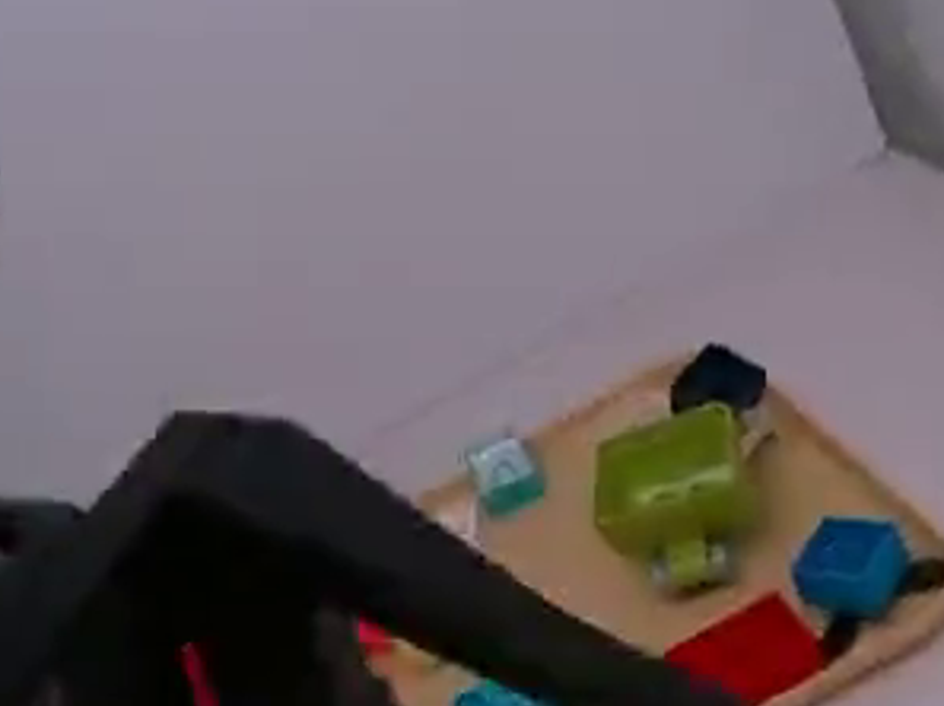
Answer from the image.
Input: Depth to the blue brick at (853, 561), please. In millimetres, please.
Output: 465 mm
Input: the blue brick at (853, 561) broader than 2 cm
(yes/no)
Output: yes
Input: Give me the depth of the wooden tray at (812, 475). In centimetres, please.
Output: 55.8 cm
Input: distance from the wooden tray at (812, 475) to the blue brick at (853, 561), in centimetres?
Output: 9.8 cm
